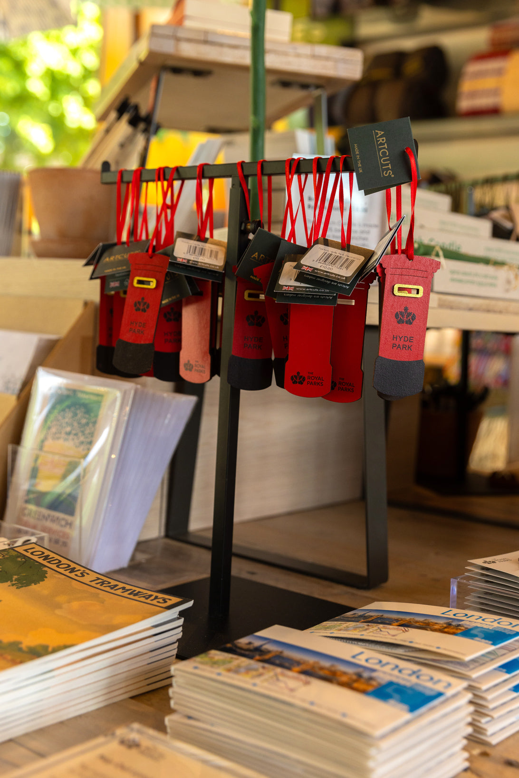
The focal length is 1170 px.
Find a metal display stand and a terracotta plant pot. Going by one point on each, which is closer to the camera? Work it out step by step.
Metal display stand: pixel (229, 456), depth ≈ 106.2 cm
Terracotta plant pot: pixel (72, 204), depth ≈ 132.7 cm
Compare the depths: 106.2 < 132.7
Closer to the camera: metal display stand
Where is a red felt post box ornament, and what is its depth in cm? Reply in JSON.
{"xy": [403, 317], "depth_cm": 96.9}
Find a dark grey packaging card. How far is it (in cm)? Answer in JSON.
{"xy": [382, 154], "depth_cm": 95.7}
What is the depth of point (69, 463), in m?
1.175
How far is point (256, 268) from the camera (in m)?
1.009
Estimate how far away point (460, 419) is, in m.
1.754
